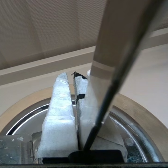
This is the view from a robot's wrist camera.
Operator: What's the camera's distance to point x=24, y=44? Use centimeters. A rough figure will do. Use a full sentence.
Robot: Measured from the camera, point x=24, y=44 is 27 cm away.
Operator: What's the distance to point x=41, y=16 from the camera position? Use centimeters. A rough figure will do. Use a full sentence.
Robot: Point x=41, y=16 sits 24 cm from the camera.
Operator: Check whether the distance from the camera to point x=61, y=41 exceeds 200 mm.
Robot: Yes
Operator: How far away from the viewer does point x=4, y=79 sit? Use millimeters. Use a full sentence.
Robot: Point x=4, y=79 has a depth from the camera of 273 mm.
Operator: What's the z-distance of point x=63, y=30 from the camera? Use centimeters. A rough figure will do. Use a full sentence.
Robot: Point x=63, y=30 is at a depth of 28 cm.
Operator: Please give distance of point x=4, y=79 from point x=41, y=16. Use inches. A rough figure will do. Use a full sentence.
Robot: The real-world distance between point x=4, y=79 and point x=41, y=16 is approximately 5 in.
